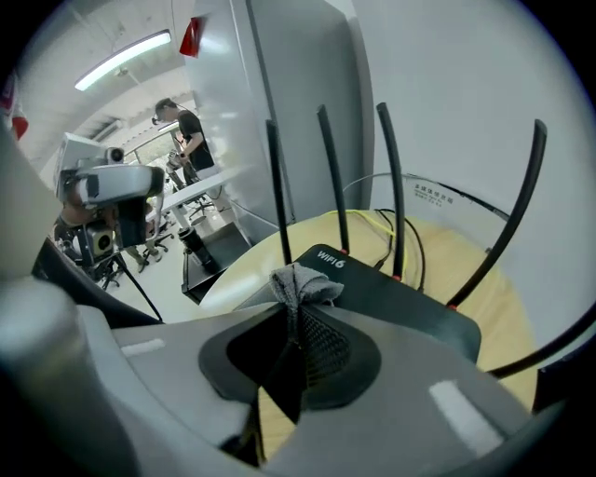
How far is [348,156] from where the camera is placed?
510mm

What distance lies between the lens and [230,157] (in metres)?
0.413

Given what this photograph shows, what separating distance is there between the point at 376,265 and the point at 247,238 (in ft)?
2.367

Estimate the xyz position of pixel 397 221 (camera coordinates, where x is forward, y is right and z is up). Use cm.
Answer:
(12.3, 10.0, 1.4)

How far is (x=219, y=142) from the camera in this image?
0.417 metres

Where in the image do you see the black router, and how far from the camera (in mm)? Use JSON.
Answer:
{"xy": [390, 290], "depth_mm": 131}

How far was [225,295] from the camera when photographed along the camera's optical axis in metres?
0.211

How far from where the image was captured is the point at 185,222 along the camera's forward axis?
0.904 meters

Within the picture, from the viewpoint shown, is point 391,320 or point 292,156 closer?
point 391,320

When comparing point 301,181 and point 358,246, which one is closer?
point 358,246

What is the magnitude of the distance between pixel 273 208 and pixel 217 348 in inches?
13.69

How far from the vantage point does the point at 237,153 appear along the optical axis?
362 millimetres

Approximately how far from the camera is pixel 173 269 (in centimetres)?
135.9

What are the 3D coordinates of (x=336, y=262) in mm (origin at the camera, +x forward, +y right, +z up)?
(177, 51, -35)

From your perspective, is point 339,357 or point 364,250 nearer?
point 339,357

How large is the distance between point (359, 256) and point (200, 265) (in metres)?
0.675

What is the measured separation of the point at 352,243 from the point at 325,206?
288 mm

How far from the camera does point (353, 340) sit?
0.174 feet
